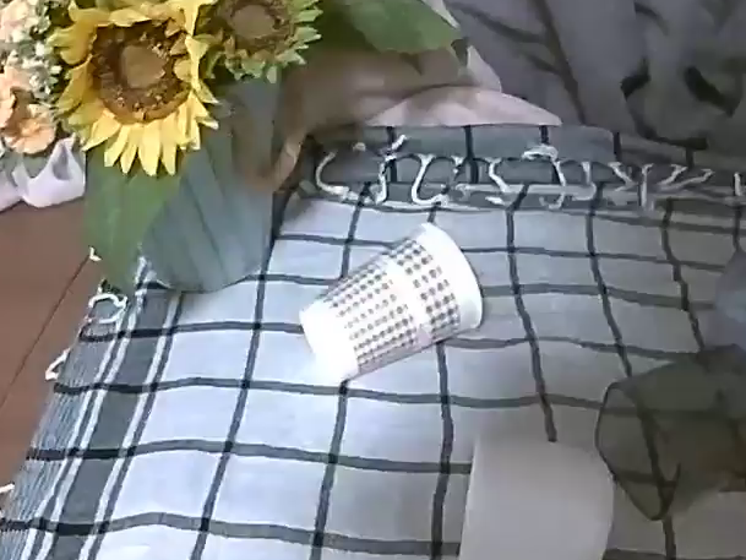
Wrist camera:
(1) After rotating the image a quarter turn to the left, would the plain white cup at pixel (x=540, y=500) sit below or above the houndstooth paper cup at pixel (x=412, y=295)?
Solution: Above
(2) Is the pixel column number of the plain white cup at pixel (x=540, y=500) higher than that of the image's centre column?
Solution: Yes
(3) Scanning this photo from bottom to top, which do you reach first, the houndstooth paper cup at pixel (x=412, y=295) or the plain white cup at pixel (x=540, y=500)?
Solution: The plain white cup
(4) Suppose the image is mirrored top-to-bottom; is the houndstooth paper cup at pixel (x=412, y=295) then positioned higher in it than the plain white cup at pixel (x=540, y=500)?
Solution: No
